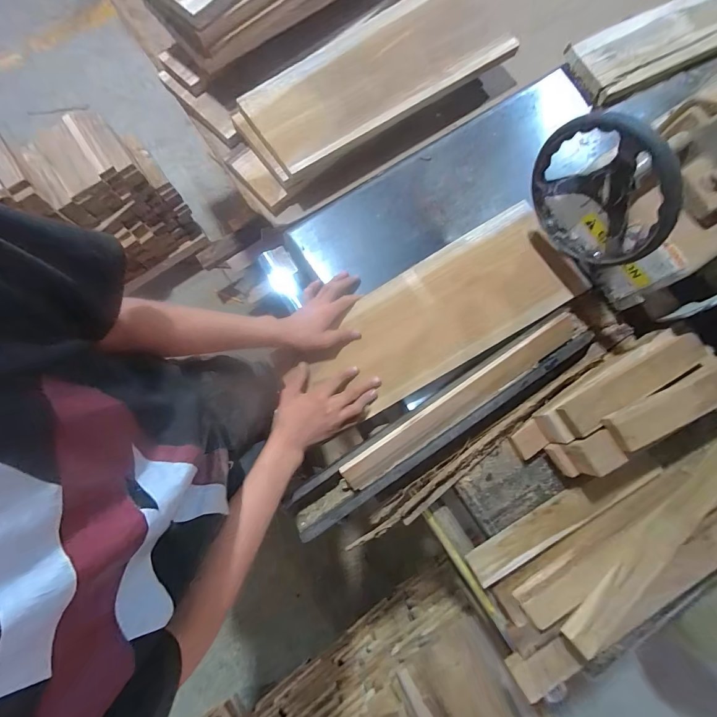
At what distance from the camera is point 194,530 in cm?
35.0

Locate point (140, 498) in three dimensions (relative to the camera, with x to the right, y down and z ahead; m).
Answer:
(-0.172, 0.111, 0.273)

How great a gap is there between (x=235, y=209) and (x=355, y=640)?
5.491ft

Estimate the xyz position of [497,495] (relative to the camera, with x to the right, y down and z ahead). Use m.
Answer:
(0.233, 0.229, 0.578)

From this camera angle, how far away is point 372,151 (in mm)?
670

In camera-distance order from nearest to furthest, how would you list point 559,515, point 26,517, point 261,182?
1. point 26,517
2. point 559,515
3. point 261,182

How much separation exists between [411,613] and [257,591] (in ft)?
2.041

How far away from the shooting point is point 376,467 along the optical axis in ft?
1.773

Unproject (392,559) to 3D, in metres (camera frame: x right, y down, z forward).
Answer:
(0.140, 0.833, 1.433)

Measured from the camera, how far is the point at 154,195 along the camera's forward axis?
44.84 inches

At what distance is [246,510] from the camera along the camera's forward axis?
436 mm

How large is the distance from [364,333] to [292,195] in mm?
313

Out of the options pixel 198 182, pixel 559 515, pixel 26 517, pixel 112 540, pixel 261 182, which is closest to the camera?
pixel 26 517

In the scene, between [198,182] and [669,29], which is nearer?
[669,29]

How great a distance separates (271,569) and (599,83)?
1.730 metres

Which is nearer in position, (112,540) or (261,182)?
(112,540)

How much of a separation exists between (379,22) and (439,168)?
310mm

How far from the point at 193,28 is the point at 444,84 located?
45.0cm

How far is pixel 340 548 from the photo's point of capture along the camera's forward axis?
133.4cm

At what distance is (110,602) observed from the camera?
238mm

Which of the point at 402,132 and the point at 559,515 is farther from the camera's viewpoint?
the point at 402,132

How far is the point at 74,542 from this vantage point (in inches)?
8.28

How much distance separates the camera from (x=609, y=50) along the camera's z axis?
0.691m
